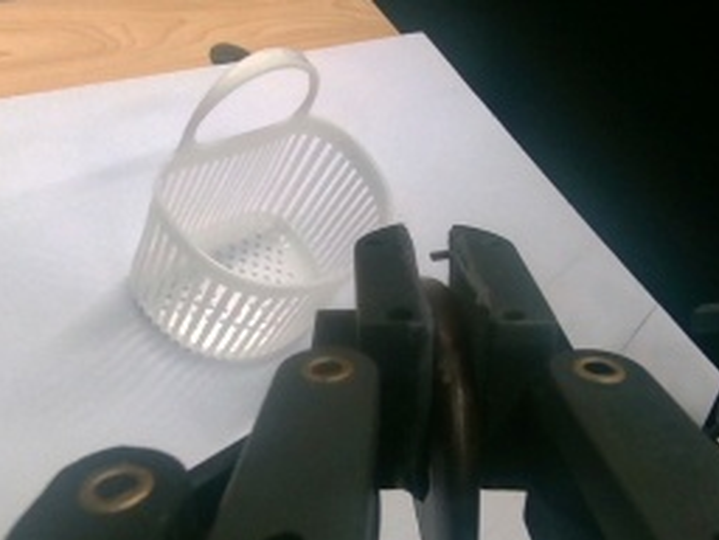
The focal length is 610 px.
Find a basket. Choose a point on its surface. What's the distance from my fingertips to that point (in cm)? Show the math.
Where the fingertips would meet: at (414, 311), depth ≈ 10.8 cm
Basket: at (271, 195), depth ≈ 39.6 cm
Ahead = object depth - fingertip depth = 39.6 - 10.8 = 28.8 cm
Right of the fingertips ≈ -8.1 cm
Down from the fingertips ≈ -8.8 cm
Total distance = √(ahead² + right² + down²) = √(28.8² + (-8.1)² + (-8.8)²) = 31.2 cm
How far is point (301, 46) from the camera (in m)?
0.58
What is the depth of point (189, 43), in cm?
49.7
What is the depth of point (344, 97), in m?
0.54
